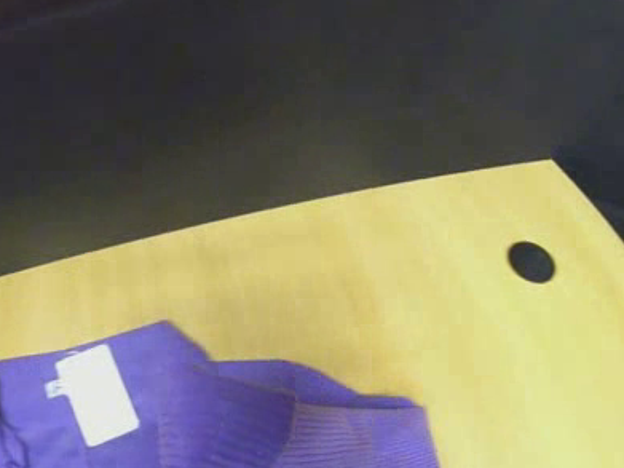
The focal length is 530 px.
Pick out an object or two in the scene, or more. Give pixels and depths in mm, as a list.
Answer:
- sleeve [192,464]: 130 mm

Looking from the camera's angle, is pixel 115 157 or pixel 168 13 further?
pixel 115 157

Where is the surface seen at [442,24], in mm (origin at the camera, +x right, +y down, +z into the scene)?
(102, -170, 331)

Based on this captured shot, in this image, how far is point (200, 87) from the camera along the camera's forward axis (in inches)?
12.68

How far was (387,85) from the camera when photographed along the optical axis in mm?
381

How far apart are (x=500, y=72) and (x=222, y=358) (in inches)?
14.32

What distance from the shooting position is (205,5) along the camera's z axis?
263 mm

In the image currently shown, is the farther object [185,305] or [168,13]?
[185,305]

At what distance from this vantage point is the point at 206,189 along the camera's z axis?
445 mm

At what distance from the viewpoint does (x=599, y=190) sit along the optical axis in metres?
0.642

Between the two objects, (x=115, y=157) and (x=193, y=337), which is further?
(x=193, y=337)

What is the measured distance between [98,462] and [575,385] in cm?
41.2

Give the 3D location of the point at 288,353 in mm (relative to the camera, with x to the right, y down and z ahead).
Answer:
(-18, 112, 414)

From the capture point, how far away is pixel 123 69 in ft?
0.930

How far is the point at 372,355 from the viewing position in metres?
0.417

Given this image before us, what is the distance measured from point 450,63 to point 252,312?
293 millimetres

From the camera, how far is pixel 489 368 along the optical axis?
0.411 m

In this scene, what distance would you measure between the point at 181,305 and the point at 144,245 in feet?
0.310
